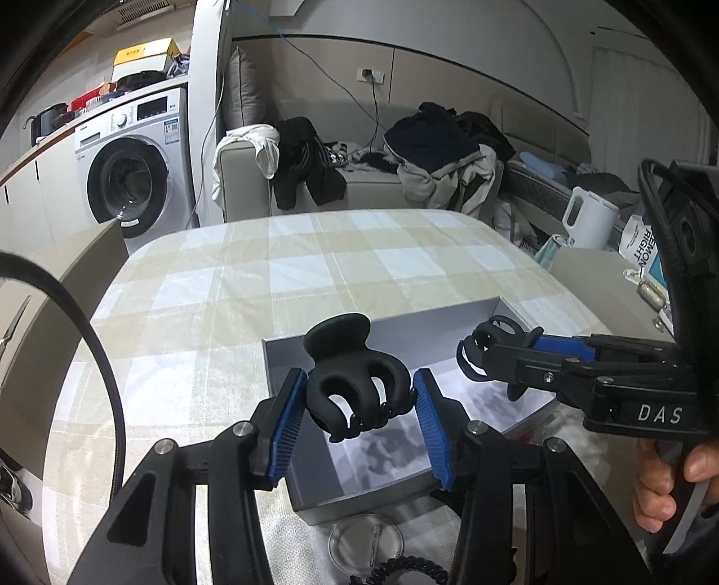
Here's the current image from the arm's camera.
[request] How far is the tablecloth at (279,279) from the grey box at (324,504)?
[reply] Approximately 262 millimetres.
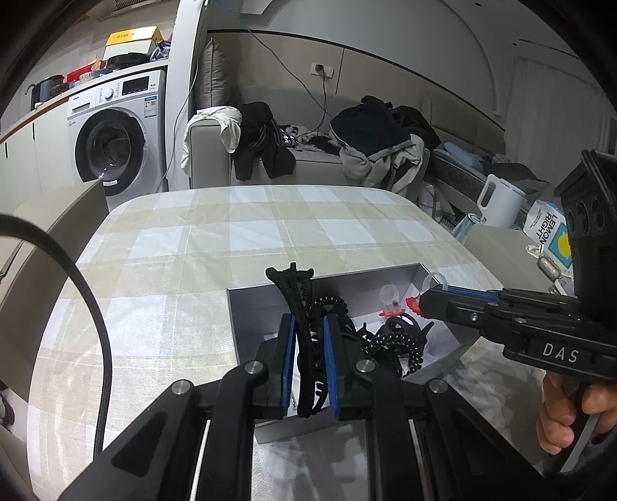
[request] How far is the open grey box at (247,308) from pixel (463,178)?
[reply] Approximately 2016 millimetres.
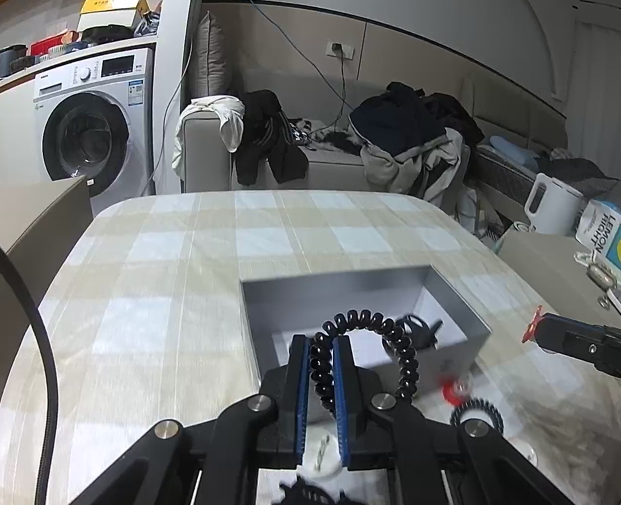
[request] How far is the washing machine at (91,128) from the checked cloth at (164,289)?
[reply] Approximately 1235 millimetres.
